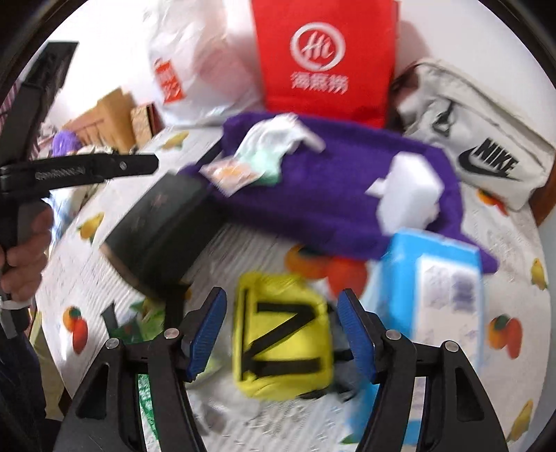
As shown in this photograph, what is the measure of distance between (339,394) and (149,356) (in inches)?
5.82

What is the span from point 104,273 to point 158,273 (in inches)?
5.40

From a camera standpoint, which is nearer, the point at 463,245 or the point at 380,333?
the point at 380,333

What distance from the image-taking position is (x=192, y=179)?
0.20 metres

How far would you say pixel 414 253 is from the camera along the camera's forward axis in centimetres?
13.5

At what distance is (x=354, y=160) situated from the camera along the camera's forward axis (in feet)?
0.92

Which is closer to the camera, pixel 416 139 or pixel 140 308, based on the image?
pixel 140 308

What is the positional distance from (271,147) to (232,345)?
0.841 ft

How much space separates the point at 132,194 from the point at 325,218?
31.7 centimetres

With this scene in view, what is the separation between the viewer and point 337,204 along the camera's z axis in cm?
23.7

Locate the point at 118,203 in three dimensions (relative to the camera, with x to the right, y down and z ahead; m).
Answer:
(-0.284, -0.058, 0.288)

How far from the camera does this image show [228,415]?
12.7 cm

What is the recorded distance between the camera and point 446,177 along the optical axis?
0.698 ft

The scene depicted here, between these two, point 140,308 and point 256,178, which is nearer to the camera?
point 140,308

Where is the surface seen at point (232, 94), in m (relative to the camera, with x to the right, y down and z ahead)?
(-0.094, -0.267, 0.331)

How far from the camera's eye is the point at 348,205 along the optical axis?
9.21 inches

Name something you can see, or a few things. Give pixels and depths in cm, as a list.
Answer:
- yellow pouch [281,334]: 15.3 cm

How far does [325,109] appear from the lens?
0.32 meters
